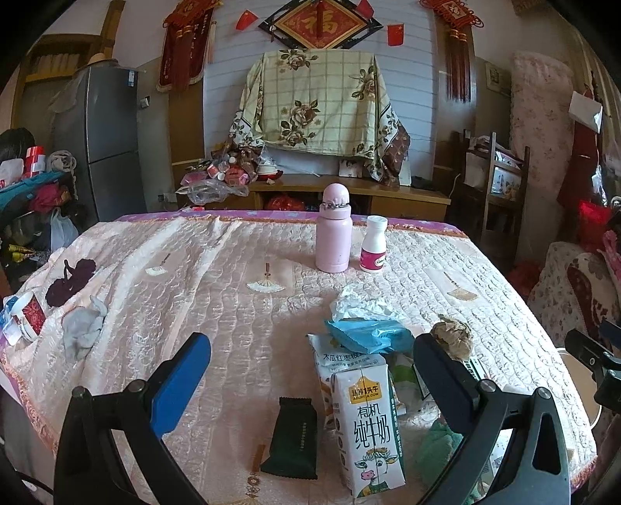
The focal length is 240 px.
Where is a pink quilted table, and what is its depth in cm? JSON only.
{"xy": [217, 295], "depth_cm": 39.8}
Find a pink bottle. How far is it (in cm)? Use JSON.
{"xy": [332, 229], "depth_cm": 42.2}
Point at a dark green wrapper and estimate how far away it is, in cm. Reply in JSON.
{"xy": [293, 438], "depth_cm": 17.7}
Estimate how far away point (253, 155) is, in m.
1.41
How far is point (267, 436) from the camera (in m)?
0.20
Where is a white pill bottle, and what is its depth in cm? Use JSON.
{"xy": [373, 244], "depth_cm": 44.3}
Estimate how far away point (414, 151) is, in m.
1.49
